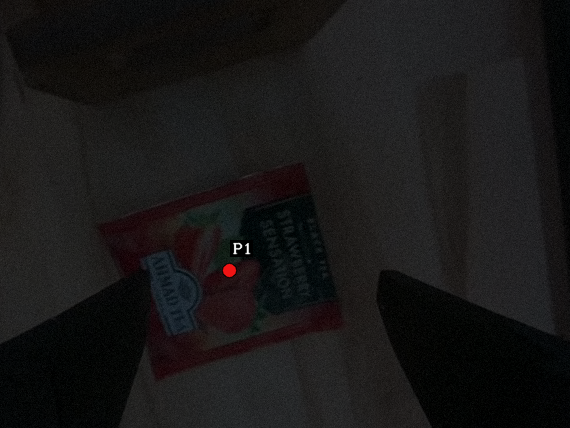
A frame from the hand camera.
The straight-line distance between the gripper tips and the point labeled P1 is 0.031 m.
